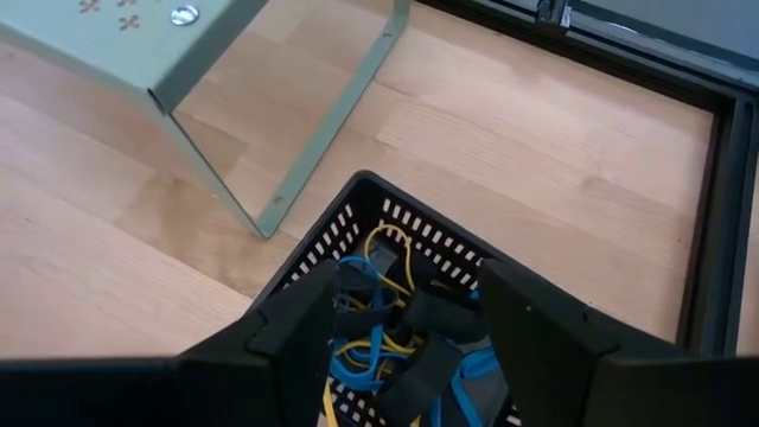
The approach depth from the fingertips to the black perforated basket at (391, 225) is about 12 centimetres.
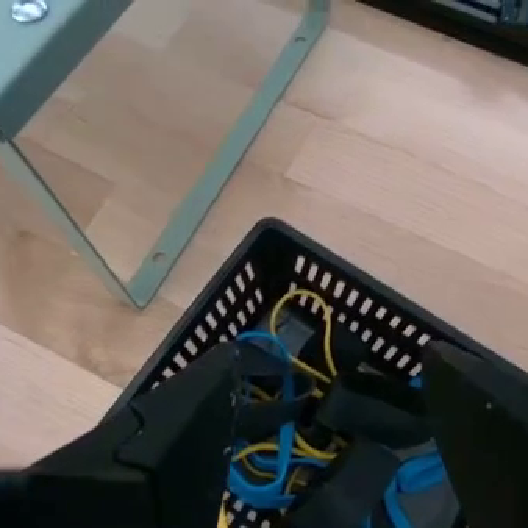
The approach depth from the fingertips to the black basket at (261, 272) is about 12 centimetres.
